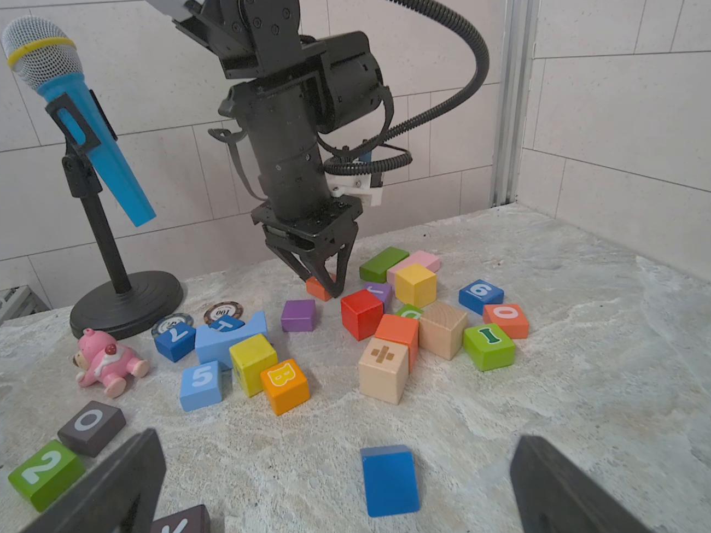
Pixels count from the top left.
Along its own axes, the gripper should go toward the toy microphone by twenty-four centimetres left and six centimetres up.
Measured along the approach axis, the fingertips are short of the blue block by seven centimetres.
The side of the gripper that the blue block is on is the right.
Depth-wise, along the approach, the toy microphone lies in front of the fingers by twenty-nine centimetres.
